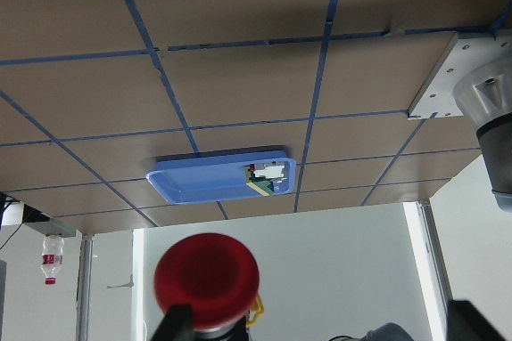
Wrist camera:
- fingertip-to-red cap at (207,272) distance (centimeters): 4.6
